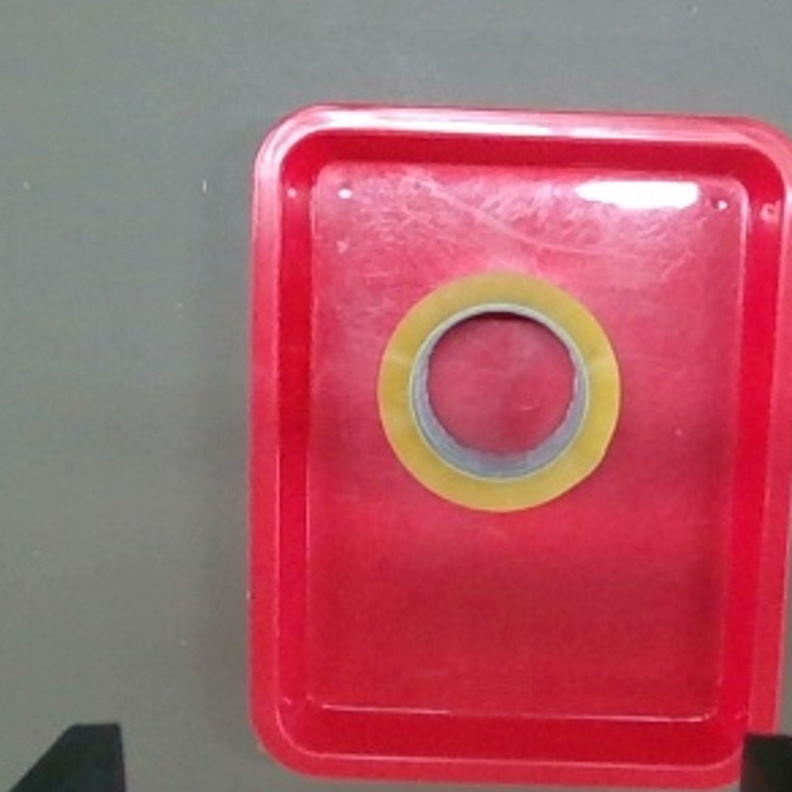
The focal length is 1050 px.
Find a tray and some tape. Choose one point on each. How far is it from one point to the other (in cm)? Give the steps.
Tray: pixel (318, 630), depth ≈ 54.9 cm
Tape: pixel (402, 402), depth ≈ 48.4 cm
Difference in the image plane ≈ 13.1 cm
Depth difference = 54.9 - 48.4 = 6.5 cm
Total distance = √(difference in the image plane² + depth difference²) = √(13.1² + 6.5²) = 14.6 cm
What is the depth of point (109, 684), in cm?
55.5
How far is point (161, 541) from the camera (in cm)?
54.6
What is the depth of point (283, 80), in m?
0.518
